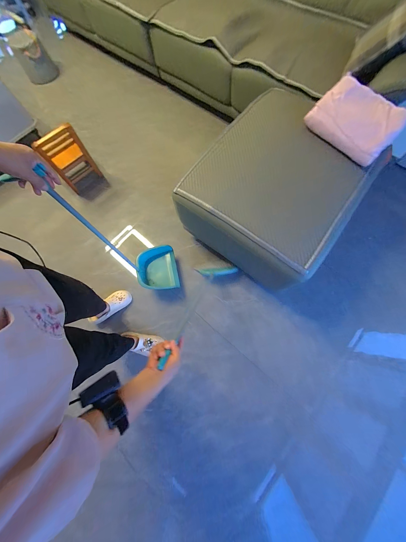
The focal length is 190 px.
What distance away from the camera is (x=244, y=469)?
0.99m

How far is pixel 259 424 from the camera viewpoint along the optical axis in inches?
41.74

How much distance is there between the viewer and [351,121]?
81.3 centimetres

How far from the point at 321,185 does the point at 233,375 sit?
1.12 m

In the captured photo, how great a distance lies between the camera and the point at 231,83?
1343 mm

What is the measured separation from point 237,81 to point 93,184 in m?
1.26

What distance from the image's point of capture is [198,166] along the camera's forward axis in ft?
3.06

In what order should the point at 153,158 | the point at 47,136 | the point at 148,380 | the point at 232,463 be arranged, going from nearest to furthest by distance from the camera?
the point at 148,380, the point at 232,463, the point at 47,136, the point at 153,158

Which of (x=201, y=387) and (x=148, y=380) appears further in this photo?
(x=201, y=387)

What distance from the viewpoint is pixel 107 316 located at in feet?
3.68

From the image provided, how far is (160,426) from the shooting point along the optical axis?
1.02 meters

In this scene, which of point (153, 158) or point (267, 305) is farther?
point (153, 158)

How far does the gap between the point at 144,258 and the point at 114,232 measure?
0.39 metres

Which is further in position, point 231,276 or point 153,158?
point 153,158

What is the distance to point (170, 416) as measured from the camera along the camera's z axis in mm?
1035

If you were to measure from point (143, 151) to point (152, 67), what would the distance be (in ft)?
2.67

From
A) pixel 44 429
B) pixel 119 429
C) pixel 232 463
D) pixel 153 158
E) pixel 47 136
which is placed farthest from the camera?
pixel 153 158

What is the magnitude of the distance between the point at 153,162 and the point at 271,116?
3.078ft

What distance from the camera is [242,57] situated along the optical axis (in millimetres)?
1191

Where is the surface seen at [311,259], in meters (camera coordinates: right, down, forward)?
(0.429, -0.044, 0.761)

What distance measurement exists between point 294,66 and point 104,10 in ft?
5.58

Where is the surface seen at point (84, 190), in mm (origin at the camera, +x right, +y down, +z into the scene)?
(-910, -622, 1483)

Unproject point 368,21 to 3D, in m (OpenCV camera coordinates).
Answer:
(0.944, -1.417, 1.096)
